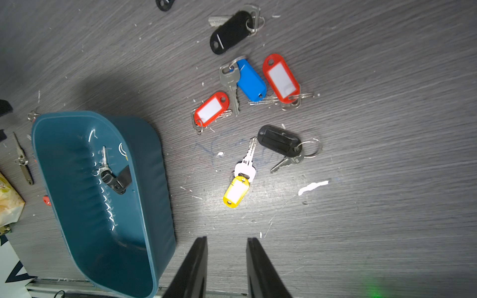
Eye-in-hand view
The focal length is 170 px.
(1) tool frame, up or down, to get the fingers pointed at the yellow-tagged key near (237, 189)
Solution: down
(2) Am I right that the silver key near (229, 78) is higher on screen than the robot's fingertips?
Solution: yes
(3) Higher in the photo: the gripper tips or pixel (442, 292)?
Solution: the gripper tips
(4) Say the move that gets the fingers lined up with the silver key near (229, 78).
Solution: 0.004 m left and 0.072 m up
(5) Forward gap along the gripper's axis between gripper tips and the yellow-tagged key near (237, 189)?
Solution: 0.107 m
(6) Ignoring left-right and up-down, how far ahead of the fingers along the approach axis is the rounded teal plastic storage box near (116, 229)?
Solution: 0.144 m
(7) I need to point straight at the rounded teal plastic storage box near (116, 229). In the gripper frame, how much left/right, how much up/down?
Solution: 0.206 m left and 0.163 m down
